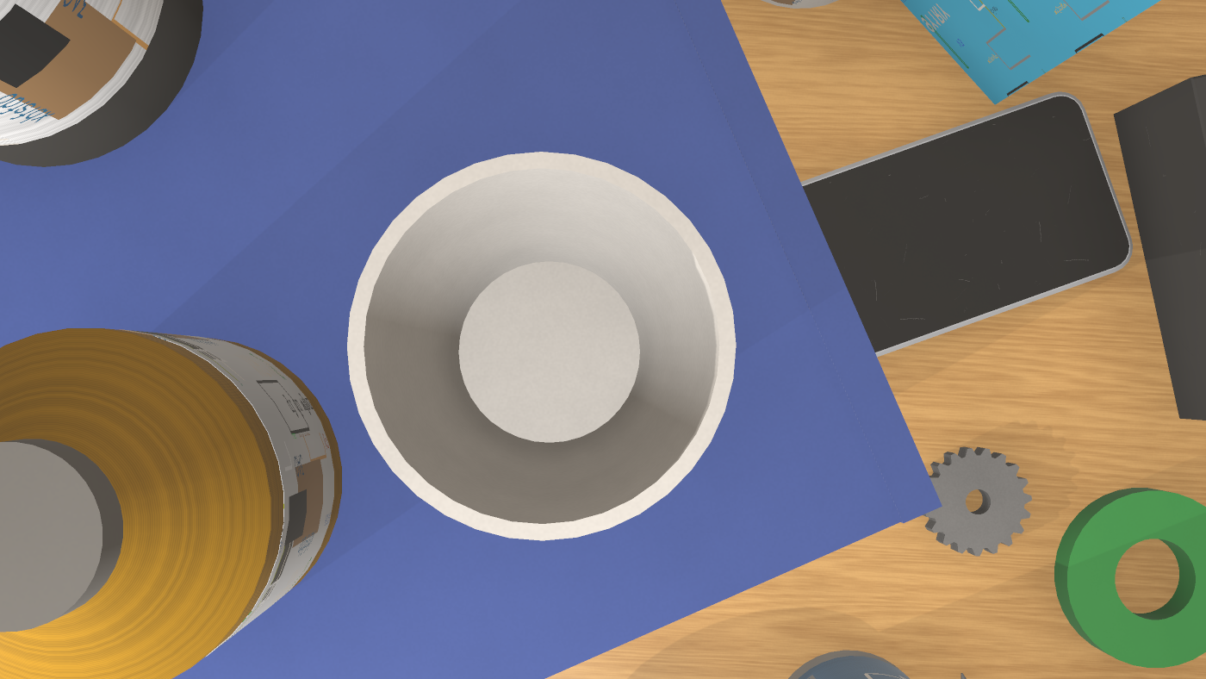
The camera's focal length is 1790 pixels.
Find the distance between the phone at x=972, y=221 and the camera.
28.3 inches
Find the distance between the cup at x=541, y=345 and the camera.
16.8 inches
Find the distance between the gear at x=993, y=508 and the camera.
28.0 inches
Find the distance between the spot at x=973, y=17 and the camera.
26.4 inches
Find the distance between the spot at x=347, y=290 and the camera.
16.9 inches
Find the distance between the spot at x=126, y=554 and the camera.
11.9 inches
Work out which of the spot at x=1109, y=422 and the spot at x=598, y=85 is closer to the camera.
The spot at x=598, y=85
